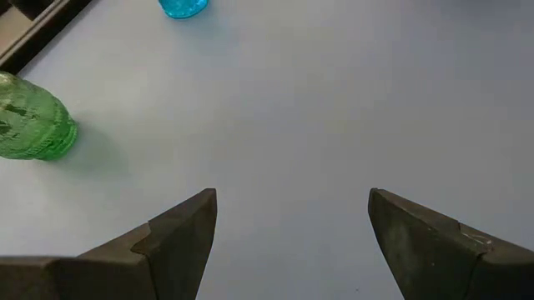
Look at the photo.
Prompt: Need to know: does aligning with the green vase at pixel [37, 125] require a leftward move of the jaws?
Response: Yep.

Prompt: How far past the fingertips, in the pointing direction, is the green vase at pixel [37, 125]? Report lengths in mm. A rough figure will do.
Response: About 138 mm, forward only.

